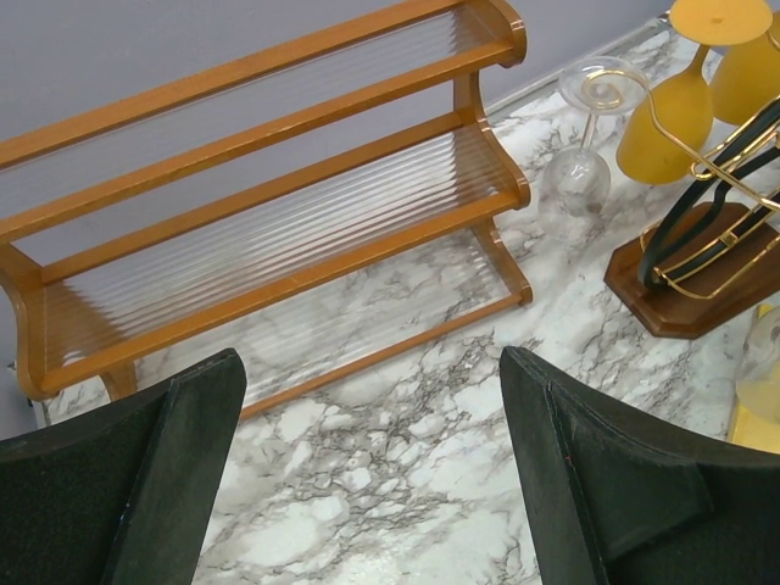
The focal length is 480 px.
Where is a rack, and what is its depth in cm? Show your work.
Location: (110, 304)
Opposite edges: (15, 315), (500, 147)
Apparent size = √((500 − 15)² + (315 − 147)²) = 513 px
True size ≈ 48.9 cm
Distance = focal length × true size ÷ apparent size = 480 × 48.9 ÷ 513 = 45.8 cm
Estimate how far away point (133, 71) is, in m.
0.466
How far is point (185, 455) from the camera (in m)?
0.106
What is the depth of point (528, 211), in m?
0.650
